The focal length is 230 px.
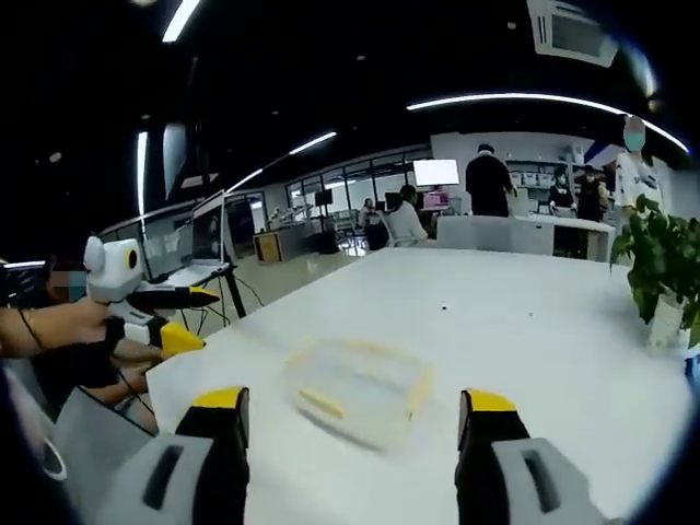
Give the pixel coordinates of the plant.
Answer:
(662, 269)

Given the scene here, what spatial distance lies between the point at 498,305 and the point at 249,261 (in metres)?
5.248

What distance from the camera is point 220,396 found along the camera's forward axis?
3.20 inches

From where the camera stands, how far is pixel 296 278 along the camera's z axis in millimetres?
3274

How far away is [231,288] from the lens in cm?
83.3

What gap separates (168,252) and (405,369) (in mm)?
5684

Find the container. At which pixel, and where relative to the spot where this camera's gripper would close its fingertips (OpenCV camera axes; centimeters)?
[359, 384], offset (0.0, 10.3, 19.3)

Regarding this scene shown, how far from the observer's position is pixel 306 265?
3957mm

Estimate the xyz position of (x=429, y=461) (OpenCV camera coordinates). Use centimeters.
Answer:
(8.3, 19.4, 17.9)

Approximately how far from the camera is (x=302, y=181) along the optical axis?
507.5 centimetres

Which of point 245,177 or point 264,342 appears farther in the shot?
point 245,177

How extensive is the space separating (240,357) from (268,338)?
84mm

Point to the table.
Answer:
(526, 318)

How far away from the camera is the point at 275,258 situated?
4.697 m

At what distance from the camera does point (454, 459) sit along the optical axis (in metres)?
0.171

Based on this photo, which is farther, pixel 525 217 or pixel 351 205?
pixel 351 205

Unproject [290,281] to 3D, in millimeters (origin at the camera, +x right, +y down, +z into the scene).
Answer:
(-871, 35, 3195)

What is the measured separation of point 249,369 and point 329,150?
5363 mm

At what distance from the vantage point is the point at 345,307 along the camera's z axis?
0.588 meters

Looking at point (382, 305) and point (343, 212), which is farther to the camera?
point (343, 212)
